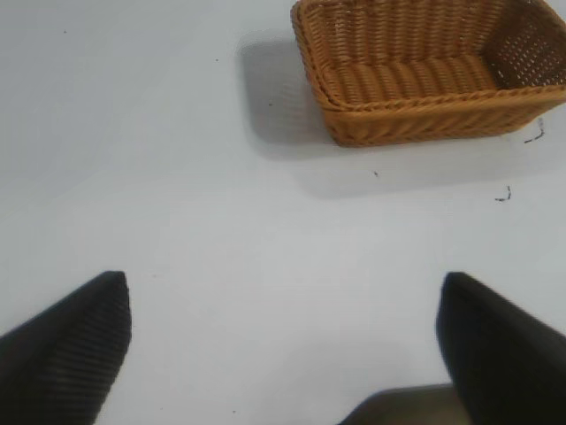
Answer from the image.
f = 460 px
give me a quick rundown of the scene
A woven basket sits near the top right of a mostly bare, light surface, with a few small dark marks near it. Dark, blurry gripper fingers show at the lower left and right. Nothing is visible inside the basket from this view.
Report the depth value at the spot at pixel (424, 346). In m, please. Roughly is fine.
0.33
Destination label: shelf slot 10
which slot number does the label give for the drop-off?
Slot 10
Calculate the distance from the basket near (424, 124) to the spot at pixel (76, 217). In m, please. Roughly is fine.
0.31
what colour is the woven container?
Brown, slightly orange
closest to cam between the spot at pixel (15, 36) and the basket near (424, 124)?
basket near (424, 124)
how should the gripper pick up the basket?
Pinch the rim gently, keep it level
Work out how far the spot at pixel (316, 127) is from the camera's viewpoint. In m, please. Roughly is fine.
0.46
